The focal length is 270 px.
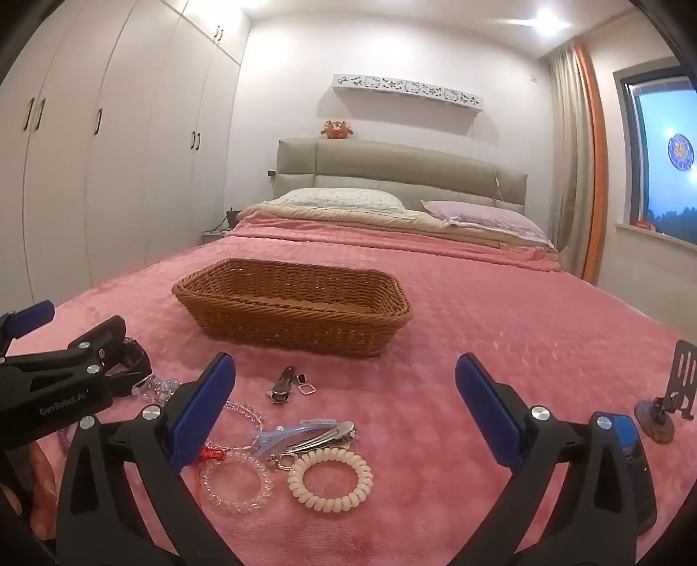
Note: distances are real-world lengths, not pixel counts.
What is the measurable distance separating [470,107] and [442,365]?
213.3 cm

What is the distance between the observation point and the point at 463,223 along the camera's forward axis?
1222 mm

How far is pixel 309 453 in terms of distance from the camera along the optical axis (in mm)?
164

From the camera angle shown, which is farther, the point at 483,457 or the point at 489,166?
the point at 489,166

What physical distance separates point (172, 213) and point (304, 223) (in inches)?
36.26

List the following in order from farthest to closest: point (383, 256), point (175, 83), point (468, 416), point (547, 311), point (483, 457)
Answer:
point (175, 83), point (383, 256), point (547, 311), point (468, 416), point (483, 457)

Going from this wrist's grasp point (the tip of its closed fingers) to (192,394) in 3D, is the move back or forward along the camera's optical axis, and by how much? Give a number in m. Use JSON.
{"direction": "back", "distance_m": 0.056}

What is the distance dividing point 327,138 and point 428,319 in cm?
178.7

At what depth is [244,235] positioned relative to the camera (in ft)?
3.426

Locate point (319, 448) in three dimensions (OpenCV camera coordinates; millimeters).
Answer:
(-21, 124, 174)

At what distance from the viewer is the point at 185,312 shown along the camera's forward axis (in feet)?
1.165

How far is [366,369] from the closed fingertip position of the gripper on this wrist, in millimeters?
162

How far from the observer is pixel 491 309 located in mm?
480

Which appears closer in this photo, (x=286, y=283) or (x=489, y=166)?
(x=286, y=283)

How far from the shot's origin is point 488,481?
136mm

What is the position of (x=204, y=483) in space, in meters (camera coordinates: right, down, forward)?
(-0.095, 0.134, 0.122)

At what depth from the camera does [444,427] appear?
198mm

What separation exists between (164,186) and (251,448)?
5.402 feet

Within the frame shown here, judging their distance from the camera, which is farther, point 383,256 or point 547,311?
point 383,256

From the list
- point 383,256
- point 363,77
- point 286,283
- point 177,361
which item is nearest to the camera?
point 177,361

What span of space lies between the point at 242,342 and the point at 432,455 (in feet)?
0.794

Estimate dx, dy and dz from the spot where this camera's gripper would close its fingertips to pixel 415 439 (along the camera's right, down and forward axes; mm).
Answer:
(54, 89, 56)

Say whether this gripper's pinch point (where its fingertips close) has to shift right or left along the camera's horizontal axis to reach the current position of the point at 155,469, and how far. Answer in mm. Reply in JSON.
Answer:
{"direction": "left", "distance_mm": 47}

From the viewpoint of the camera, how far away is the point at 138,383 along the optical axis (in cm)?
18.5

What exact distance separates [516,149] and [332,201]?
1.709 meters

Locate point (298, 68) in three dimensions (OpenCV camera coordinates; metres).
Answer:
(-0.403, -1.755, 1.649)

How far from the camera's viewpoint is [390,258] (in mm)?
855
